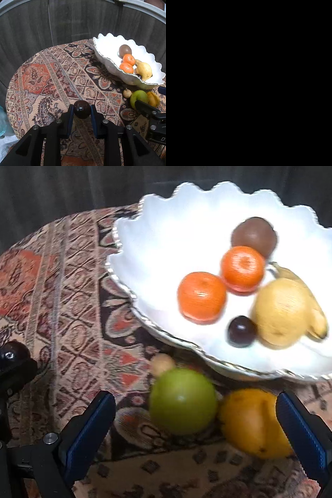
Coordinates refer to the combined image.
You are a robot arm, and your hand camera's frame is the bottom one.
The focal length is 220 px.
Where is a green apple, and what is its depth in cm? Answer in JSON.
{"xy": [182, 400], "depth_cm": 13.2}
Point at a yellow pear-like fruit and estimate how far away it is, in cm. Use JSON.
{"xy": [280, 314], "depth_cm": 15.7}
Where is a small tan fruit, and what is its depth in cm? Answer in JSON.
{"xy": [162, 364], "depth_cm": 16.8}
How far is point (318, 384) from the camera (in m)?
0.182
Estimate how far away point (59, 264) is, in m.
0.244
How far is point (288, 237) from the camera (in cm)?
26.6
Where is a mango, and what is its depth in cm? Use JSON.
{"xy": [253, 422], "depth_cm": 13.3}
